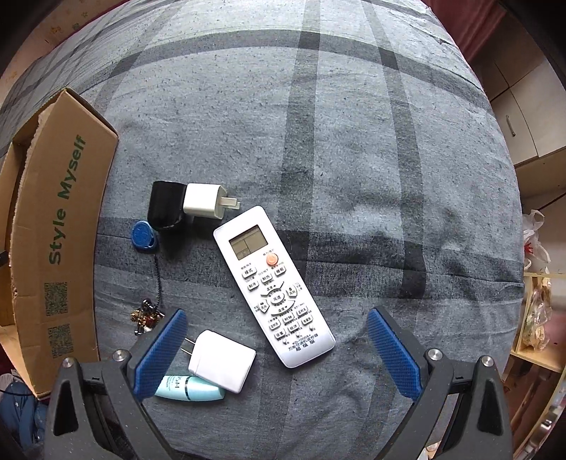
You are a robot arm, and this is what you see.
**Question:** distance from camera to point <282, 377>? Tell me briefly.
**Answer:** Relative to the camera, point <282, 377> sits at a depth of 17.2 centimetres.

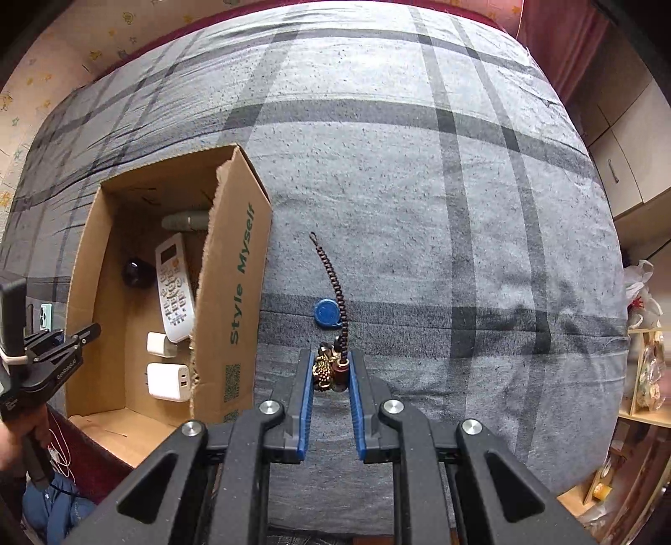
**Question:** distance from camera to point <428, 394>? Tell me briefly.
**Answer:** Relative to the camera, point <428, 394> sits at a depth of 24.1 centimetres.

